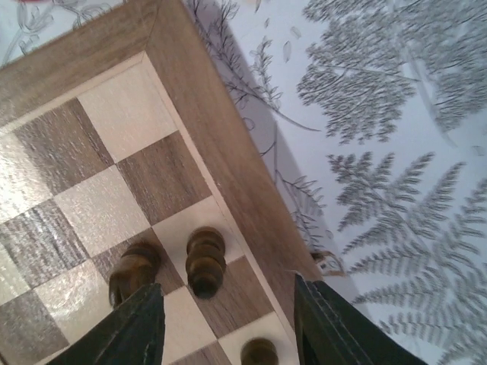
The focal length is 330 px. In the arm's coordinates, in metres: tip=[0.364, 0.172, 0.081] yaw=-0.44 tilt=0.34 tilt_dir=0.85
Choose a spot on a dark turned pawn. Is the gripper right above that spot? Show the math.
Dark turned pawn: at (207, 247)
Going straight down, the gripper lands at: (228, 256)
Offset right in the image ≈ -0.008 m
Offset up in the image ≈ 0.006 m
Image right, in the arm's axes = (cos(yaw), sin(yaw)) = (cos(-0.44), sin(-0.44)) = (0.905, -0.426)
Image up, in the arm's axes = (-sin(yaw), cos(yaw)) = (0.426, 0.905)
Move = offset right · image right + offset up · image up = -0.008 · (0.905, -0.426) + 0.006 · (0.426, 0.905) = (-0.005, 0.009) m
New position = tip + move = (0.364, 0.172) + (-0.005, 0.009) = (0.359, 0.181) m
Length of the move = √((-0.005)² + 0.009²) = 0.010 m
Lined up (within 0.02 m)? 0.010 < 0.02, so yes
